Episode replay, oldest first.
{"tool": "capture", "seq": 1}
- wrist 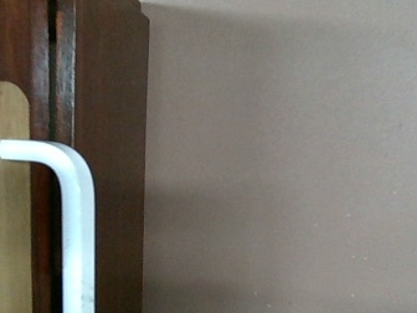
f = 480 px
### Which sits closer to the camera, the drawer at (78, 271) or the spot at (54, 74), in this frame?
the drawer at (78, 271)

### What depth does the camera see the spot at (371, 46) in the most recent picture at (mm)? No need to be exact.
298 mm

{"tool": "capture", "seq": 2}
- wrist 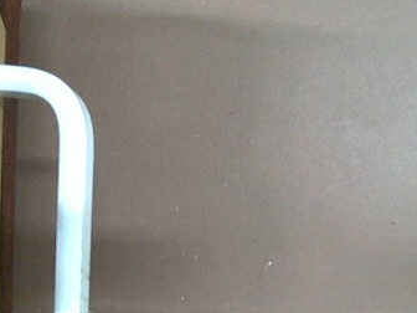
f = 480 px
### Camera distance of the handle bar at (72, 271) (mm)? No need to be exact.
133 mm

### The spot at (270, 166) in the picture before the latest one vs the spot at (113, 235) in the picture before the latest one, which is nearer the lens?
the spot at (113, 235) in the picture before the latest one

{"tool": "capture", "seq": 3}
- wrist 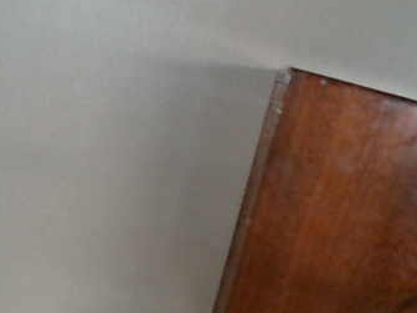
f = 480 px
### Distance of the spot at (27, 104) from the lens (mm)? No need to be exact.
576 mm

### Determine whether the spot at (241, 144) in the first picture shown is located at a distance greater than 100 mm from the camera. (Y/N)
Y

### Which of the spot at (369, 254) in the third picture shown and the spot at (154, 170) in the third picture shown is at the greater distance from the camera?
the spot at (154, 170) in the third picture shown

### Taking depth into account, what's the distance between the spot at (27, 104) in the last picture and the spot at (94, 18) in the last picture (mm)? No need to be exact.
127 mm

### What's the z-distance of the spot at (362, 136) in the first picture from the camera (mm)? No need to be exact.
300 mm

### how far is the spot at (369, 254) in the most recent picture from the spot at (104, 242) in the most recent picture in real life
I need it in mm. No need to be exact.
352 mm

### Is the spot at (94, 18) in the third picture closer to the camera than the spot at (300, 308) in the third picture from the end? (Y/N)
N

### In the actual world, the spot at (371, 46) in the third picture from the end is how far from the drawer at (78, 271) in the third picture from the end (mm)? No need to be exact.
224 mm

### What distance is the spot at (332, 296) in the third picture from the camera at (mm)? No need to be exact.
352 mm

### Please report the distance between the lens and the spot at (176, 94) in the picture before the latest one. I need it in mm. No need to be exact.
287 mm

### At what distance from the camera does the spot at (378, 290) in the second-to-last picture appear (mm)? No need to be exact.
273 mm

